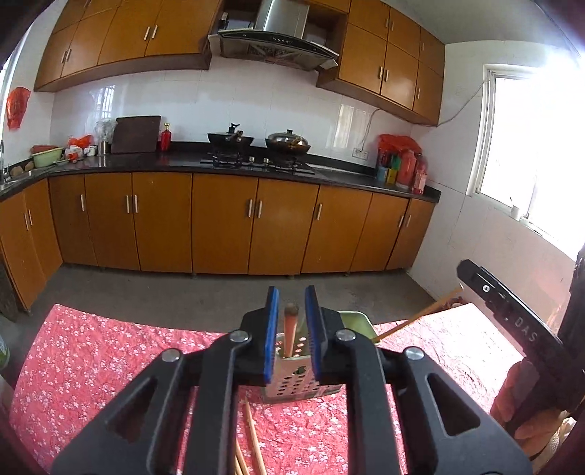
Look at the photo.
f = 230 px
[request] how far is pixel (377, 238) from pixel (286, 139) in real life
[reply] 1.02 metres.
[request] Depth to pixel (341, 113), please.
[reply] 1.73 metres.
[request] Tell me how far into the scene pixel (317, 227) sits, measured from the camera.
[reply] 1.51 metres.
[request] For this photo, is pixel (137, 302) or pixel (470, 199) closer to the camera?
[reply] Pixel (137, 302).
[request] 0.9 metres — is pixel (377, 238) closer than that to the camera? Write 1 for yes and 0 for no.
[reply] 0
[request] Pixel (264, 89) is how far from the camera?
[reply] 1.49 metres.
